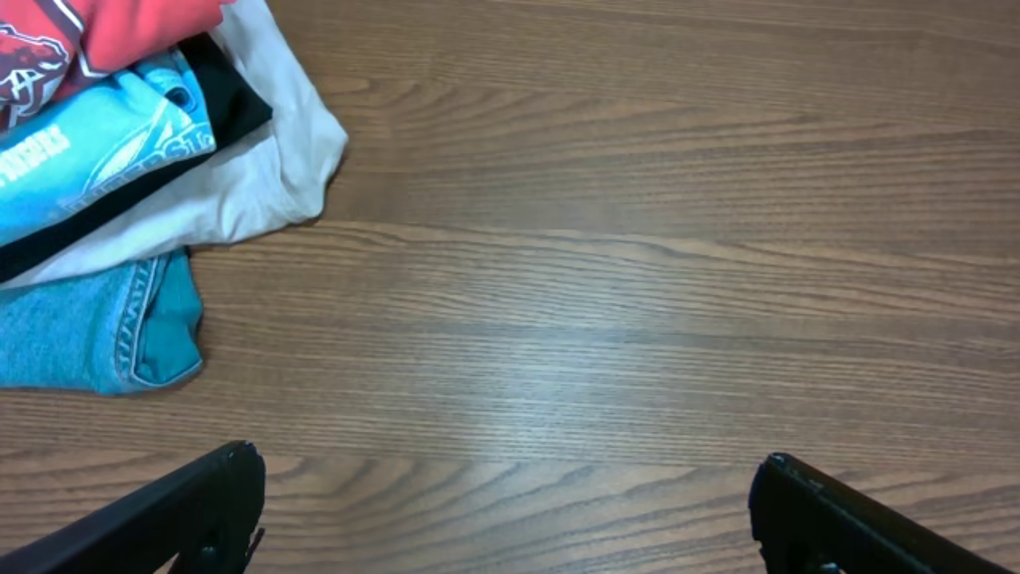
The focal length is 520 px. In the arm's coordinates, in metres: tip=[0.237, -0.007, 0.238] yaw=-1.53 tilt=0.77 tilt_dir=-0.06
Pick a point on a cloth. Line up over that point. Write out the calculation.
Cloth: pixel (98, 334)
Spot straight below the gripper: (471, 459)
Error right in the picture ≈ -0.224 m
Error up in the picture ≈ 0.068 m
Picture right, in the arm's axes = (cos(yaw), sin(yaw)) = (cos(-1.53), sin(-1.53)) = (0.041, -0.999)
Picture up, in the arm's axes = (-sin(yaw), cos(yaw)) = (0.999, 0.041)
Move = error right · picture right + error up · picture up = -0.224 · (0.041, -0.999) + 0.068 · (0.999, 0.041) = (0.059, 0.227) m
Goal = tip + move = (0.237, -0.007) + (0.059, 0.227) = (0.296, 0.220) m
Length of the move = √(0.059² + 0.227²) = 0.235 m
Lined up already (within 0.02 m)? 0.235 ≥ 0.02, so no
